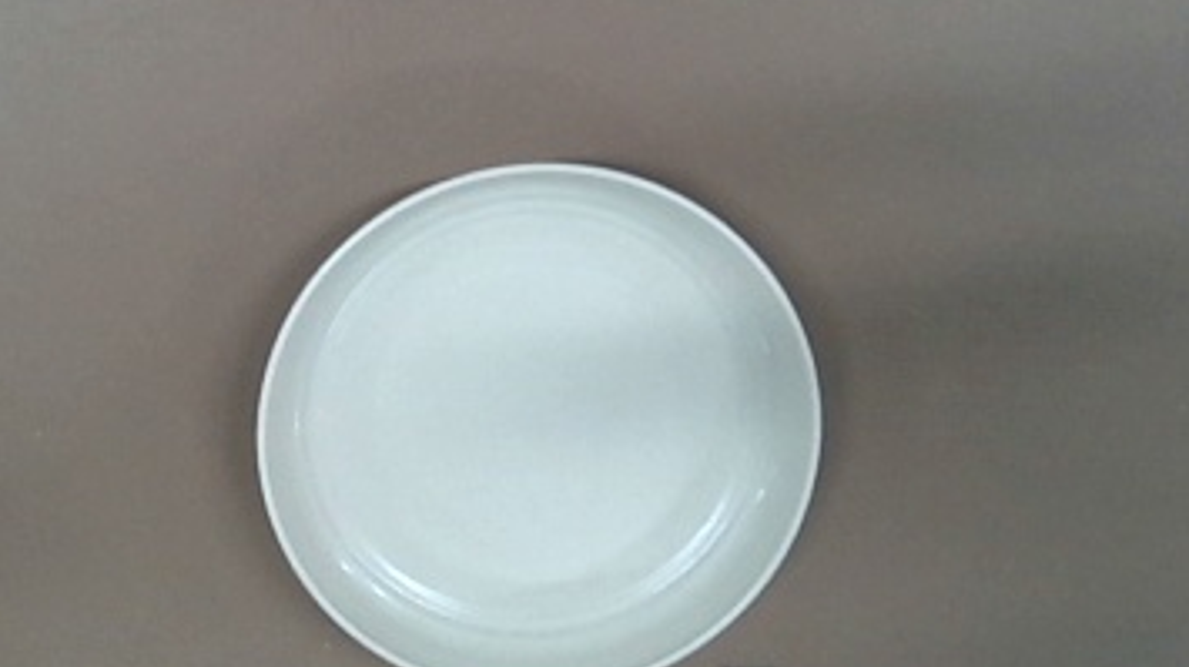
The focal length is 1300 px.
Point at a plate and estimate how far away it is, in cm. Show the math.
Location: (540, 390)
Opposite edges: (259, 430), (818, 430)
Apparent size = 818 - 259 = 559 px
Real size: about 19.8 cm
Distance = focal length * real size / apparent size = 1300 * 19.8 / 559 = 46.0 cm
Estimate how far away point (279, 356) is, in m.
0.446
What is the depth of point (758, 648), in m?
0.497
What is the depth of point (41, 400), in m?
0.475
